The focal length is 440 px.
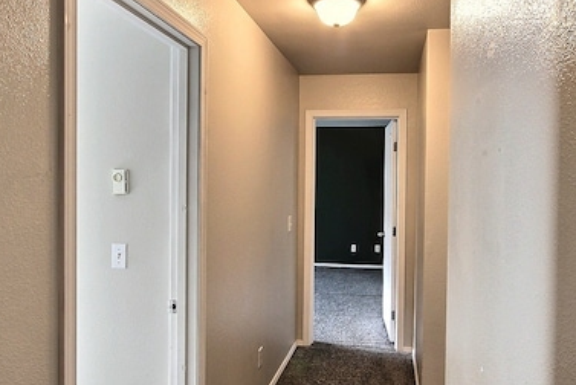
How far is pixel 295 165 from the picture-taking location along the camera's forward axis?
3.79 meters

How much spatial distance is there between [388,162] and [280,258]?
5.03 ft

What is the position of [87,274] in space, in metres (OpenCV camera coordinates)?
(-0.91, 0.37, 2.11)

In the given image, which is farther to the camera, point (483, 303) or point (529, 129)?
point (483, 303)

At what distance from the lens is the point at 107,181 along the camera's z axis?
2074 millimetres

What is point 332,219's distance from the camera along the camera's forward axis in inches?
286

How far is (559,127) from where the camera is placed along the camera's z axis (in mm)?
543

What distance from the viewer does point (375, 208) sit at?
279 inches

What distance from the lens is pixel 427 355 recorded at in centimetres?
265

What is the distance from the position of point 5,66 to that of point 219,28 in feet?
4.10

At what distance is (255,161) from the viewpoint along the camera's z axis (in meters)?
2.73

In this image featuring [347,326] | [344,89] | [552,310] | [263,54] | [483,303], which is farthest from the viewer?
[347,326]

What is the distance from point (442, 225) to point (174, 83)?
1740mm

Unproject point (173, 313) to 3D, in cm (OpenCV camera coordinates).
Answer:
(-48, 52, 195)

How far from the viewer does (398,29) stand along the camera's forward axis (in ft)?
8.61

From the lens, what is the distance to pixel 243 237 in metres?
2.50

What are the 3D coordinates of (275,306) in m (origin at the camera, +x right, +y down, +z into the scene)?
(-0.08, 0.82, 3.22)

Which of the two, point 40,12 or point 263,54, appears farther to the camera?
point 263,54

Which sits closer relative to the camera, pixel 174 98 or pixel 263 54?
pixel 174 98

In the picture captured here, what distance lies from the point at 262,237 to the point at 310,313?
4.63 ft

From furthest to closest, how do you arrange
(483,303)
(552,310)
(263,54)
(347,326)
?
1. (347,326)
2. (263,54)
3. (483,303)
4. (552,310)

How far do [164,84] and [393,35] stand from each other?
1.55m

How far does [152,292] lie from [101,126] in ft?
2.60
